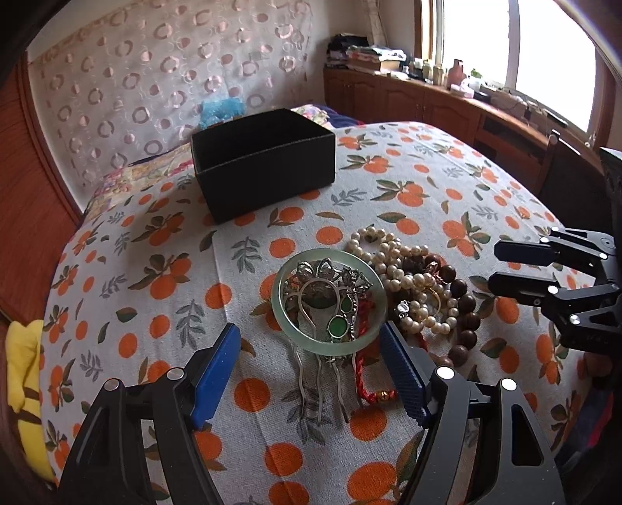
Ranking the spot at pixel [348, 453] and the spot at pixel [500, 285] by distance from the camera, which comes out farther? -> spot at pixel [500, 285]
Looking at this photo, what's the depth of the spot at pixel [275, 467]? Answer in millimeters. Just the number. -> 92
Distance of the spot at pixel [358, 163] from the lens? Answer in millimeters. Just the number. -> 264
How far back is the spot at pixel [164, 124] relative to the spot at pixel [490, 178], as seen by the camera? Answer in millimeters. Just the number. -> 1146
Can you tell how far the spot at pixel [228, 198] is from the camera? Answer in millimeters. Just the number. -> 193
